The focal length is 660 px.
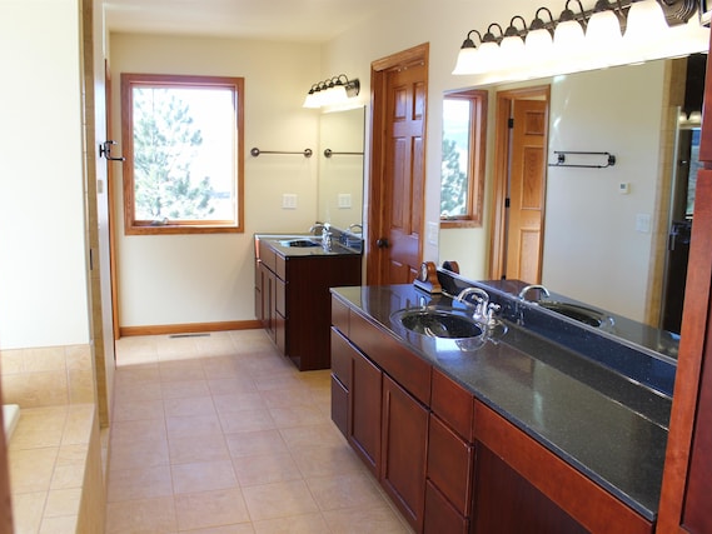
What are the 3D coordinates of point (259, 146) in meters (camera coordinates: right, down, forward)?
(-0.82, -1.02, 5.55)

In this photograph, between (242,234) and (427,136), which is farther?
(242,234)

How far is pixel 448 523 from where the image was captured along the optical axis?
2.18 m

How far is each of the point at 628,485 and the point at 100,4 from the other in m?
3.60

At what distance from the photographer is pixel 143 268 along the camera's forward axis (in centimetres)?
543

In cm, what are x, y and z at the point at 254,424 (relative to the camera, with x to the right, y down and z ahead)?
(-57, 89, 368)

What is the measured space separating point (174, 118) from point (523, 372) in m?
4.15

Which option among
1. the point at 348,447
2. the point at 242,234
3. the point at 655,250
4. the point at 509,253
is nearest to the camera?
the point at 655,250

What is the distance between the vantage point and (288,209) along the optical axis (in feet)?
18.8

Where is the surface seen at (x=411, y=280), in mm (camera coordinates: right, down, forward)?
(333, 83, 3968)

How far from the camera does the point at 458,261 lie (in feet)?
10.8

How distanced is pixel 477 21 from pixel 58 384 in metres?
2.38

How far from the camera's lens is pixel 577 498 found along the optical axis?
153 centimetres

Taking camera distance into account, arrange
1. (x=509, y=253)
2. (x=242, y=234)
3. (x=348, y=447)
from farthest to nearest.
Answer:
(x=242, y=234), (x=348, y=447), (x=509, y=253)

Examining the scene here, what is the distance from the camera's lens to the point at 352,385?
3.09m

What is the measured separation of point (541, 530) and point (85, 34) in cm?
256

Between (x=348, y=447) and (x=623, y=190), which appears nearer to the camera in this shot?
(x=623, y=190)

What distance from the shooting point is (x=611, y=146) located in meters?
2.20

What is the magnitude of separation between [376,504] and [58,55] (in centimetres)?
217

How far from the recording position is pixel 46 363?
92.2 inches

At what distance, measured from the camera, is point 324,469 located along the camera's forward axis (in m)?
3.16

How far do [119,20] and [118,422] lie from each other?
2.83 meters

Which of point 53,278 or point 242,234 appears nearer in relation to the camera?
point 53,278
